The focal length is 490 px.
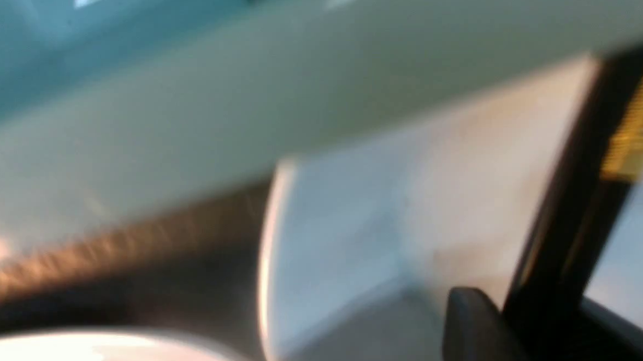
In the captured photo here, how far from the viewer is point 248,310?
0.498 ft

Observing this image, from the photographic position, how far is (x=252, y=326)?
0.153m

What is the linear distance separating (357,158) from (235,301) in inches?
2.36

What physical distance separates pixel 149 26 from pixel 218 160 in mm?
38

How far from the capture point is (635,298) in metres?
0.132

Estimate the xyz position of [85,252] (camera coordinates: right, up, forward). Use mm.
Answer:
(-74, -23, 157)

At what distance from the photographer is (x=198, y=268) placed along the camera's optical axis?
0.494 feet

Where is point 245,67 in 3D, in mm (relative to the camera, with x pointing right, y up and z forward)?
(-19, 29, 127)

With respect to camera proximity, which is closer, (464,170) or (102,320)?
(464,170)

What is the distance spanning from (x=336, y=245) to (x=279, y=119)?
39 mm

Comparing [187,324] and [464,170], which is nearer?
[464,170]

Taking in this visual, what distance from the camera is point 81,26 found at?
132 mm

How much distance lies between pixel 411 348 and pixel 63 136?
0.118m

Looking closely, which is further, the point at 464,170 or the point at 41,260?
the point at 41,260

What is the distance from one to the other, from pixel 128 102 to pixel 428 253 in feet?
0.301

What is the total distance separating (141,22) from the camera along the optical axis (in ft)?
0.422

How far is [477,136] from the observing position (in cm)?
12.3

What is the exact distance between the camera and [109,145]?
0.142m

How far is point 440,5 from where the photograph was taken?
11.4 centimetres

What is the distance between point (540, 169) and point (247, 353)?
0.103 m

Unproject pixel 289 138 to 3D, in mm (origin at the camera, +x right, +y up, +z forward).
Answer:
(-8, 11, 131)
